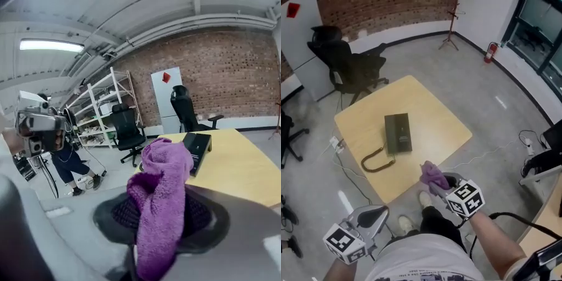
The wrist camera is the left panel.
Give me the depth of the cloth at pixel (160, 211). (Unit: m)
The cloth at pixel (160, 211) sits about 0.06 meters away.

I'd like to know the distance between the point at (120, 73) and the cloth at pixel (160, 211). (Unit: m)
That's roughly 2.55 meters.

Please tell me the depth of the point at (205, 106) as seen from the camera. (Unit: m)
1.67 meters, roughly.

Give me the direct distance from the point at (91, 63) to the point at (92, 83). (Unit: m)
Roughly 0.95 meters.

the depth at the point at (103, 98) in m?
Close to 2.20 meters.

